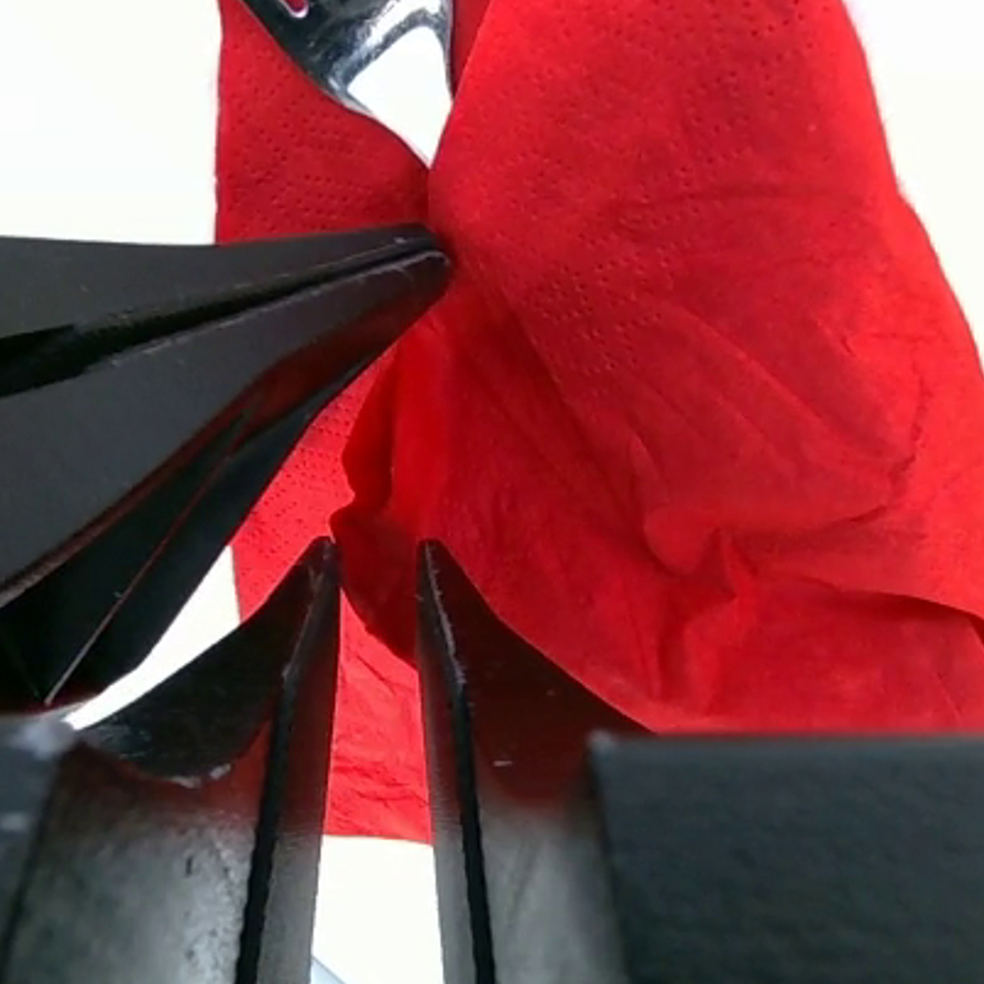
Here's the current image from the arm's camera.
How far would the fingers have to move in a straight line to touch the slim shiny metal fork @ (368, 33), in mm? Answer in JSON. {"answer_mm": 77}
